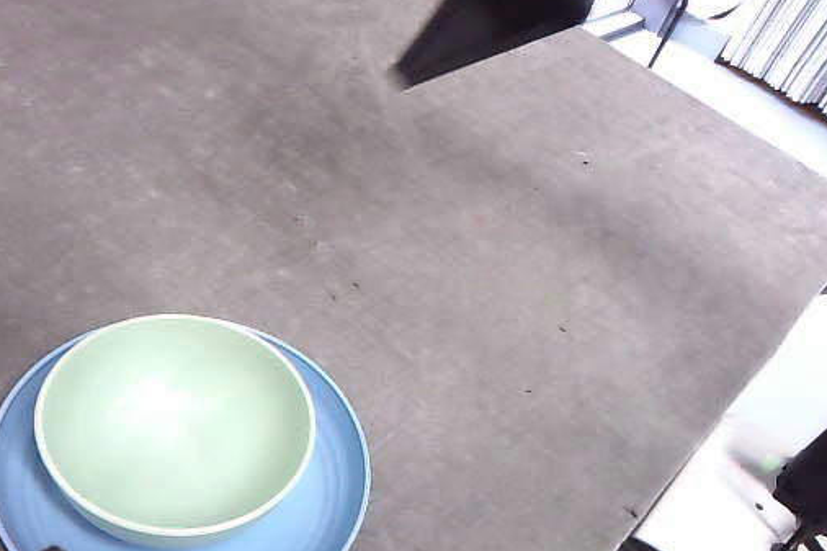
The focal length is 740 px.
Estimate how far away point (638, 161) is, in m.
0.78
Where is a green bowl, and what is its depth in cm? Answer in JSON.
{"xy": [177, 424], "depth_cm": 43.4}
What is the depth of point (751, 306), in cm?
66.1
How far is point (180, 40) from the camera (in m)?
0.72
